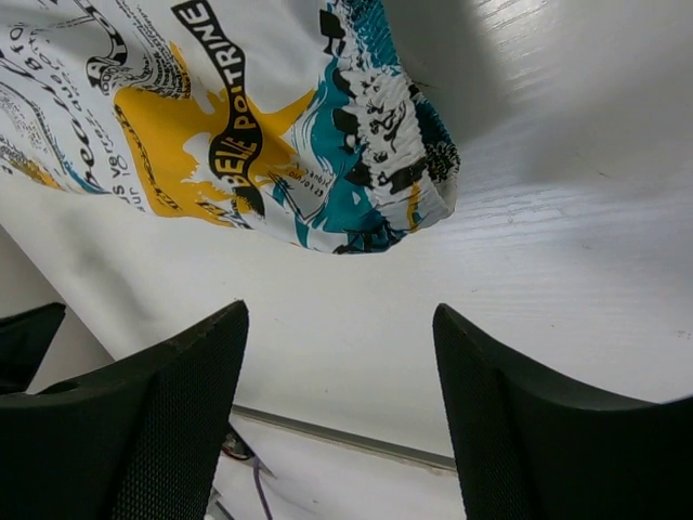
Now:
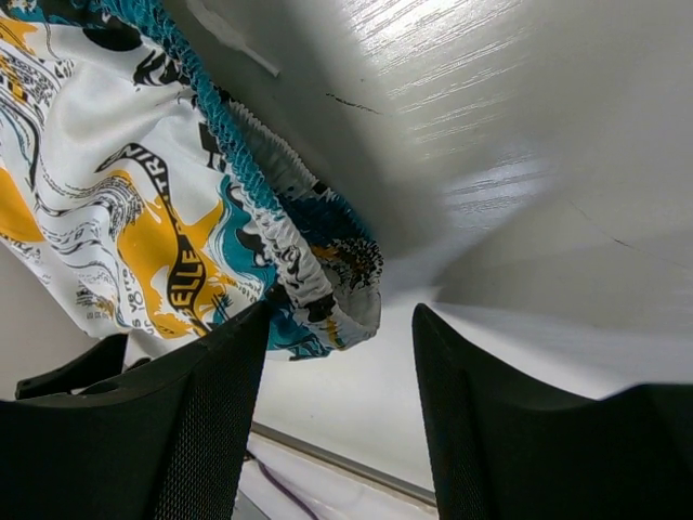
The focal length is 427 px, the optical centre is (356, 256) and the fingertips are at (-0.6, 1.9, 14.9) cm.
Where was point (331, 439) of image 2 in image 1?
[345, 414]
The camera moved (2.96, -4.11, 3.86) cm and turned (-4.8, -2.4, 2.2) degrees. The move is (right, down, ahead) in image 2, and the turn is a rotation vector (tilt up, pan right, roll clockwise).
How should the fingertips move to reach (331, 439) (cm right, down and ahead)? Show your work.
Same point in image 1: (345, 414)
Lens distortion: small
With the camera's turn undone = (345, 414) rotated by (4.8, 2.4, -2.2) degrees = (368, 374)
Shift in y = 374 - 439 = -65 px
Pixels from centre = 374 - 256 = 118 px
Depth = (focal length * move down - pixels from centre * move ahead) / shift = (427 * (-4.11) - 118 * 3.86) / (-65) = (-1754.97 - 455.48) / (-65) = -2210.45 / (-65) = 34.0 cm
Right of the camera = (x - centre x) * depth / focal length = (331 - 356) * 34.0 / 427 = -2.0 cm
Down from the camera = (y - centre y) * depth / focal length = (439 - 256) * 34.0 / 427 = 14.6 cm
From the fingertips = (right, down, depth) - fingertips = (-2.0, 14.6, 34.0) - (-0.6, 1.9, 14.9) = (-1.4, 12.7, 19.1) cm
Between the fingers? no
